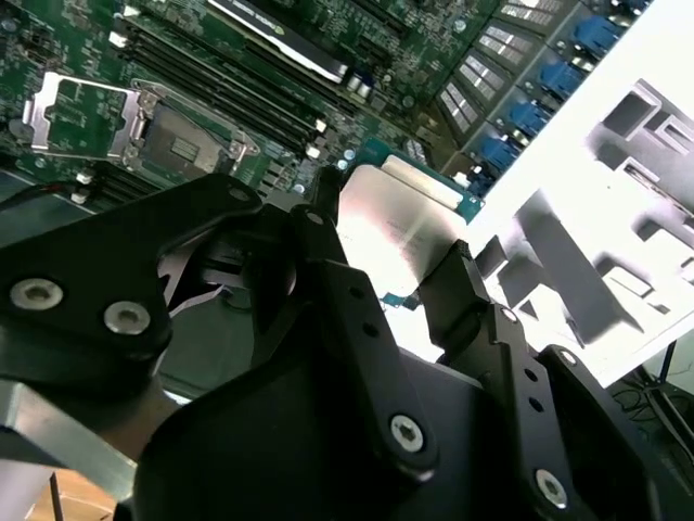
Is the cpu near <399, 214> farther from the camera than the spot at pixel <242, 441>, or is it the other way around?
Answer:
The cpu near <399, 214>.
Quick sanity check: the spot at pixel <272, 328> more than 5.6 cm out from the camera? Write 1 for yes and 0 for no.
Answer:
1
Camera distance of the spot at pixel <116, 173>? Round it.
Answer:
About 34 cm.
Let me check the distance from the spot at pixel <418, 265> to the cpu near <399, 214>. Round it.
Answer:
About 2 cm.
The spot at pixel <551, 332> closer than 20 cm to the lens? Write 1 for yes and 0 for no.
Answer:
0
